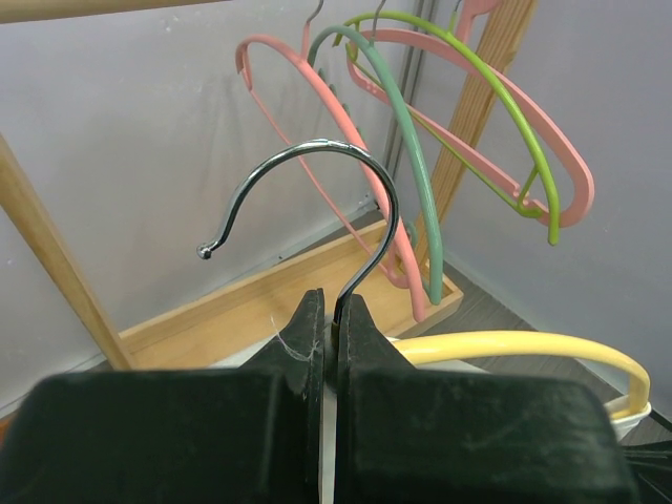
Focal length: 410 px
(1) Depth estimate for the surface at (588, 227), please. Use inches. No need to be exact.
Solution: approx. 27 in
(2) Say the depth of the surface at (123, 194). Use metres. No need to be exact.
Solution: approx. 0.55 m
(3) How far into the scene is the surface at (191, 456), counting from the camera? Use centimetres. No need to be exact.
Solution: approx. 3 cm
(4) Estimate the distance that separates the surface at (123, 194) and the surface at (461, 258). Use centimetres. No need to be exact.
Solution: approx. 69 cm
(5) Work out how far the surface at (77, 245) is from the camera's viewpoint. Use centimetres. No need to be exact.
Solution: approx. 55 cm
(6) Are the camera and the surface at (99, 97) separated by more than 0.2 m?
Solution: yes
